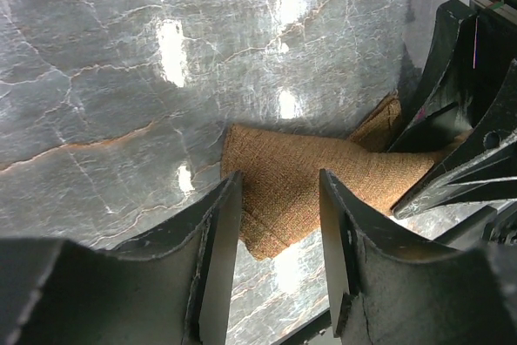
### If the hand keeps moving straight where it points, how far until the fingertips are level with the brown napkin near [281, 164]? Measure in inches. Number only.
0.7

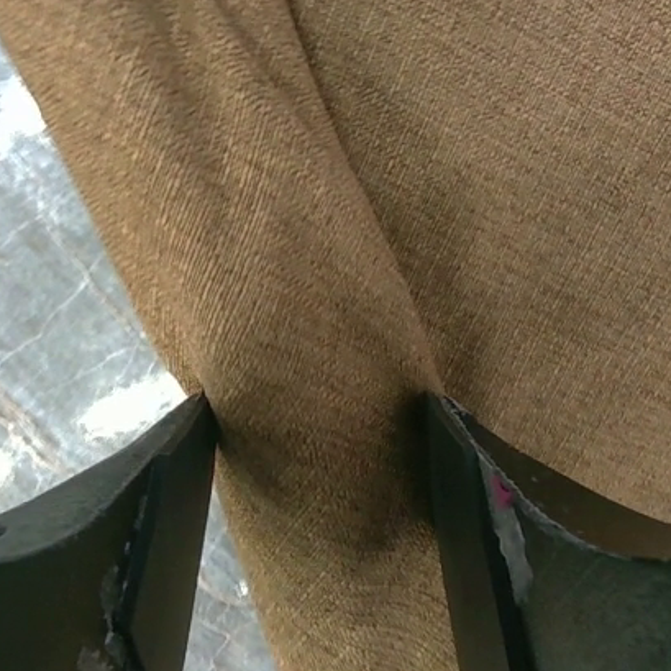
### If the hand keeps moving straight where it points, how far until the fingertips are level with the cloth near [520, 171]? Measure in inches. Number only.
1.4

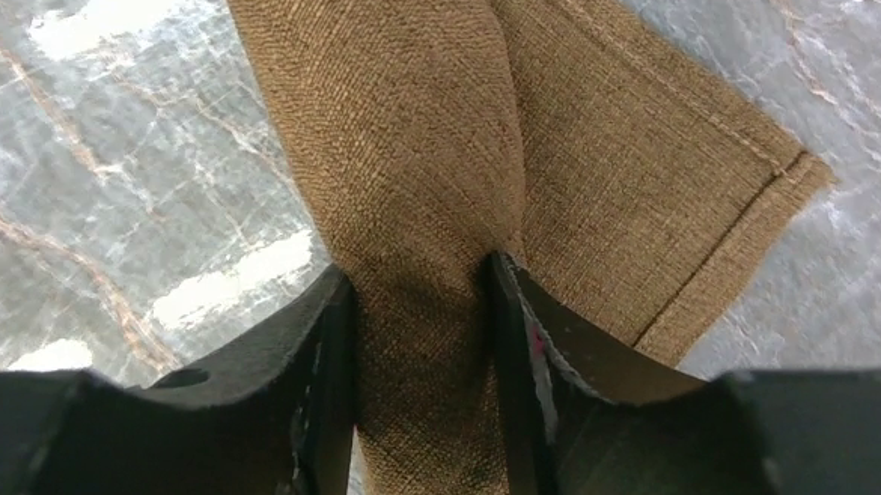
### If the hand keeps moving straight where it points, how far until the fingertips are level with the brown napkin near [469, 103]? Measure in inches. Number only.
0.4

